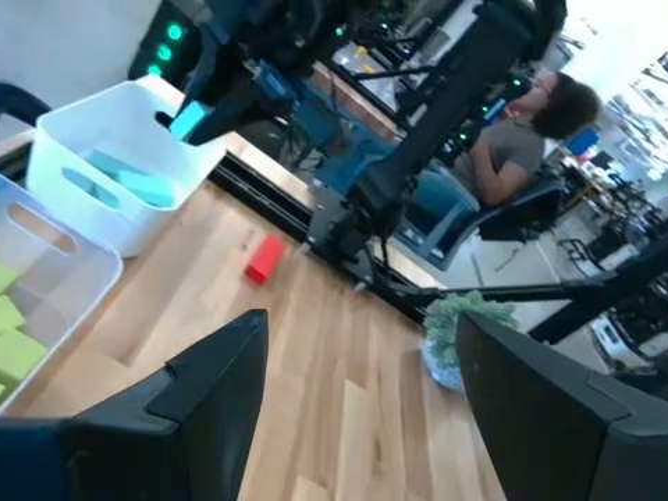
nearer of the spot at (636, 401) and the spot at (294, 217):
the spot at (636, 401)
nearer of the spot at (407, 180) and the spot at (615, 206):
the spot at (407, 180)
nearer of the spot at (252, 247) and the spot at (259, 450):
the spot at (259, 450)
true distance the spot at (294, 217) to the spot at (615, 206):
480.9 cm
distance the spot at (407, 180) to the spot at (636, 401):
58.9 cm
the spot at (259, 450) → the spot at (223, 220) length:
30.5 cm
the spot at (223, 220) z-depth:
59.7 cm
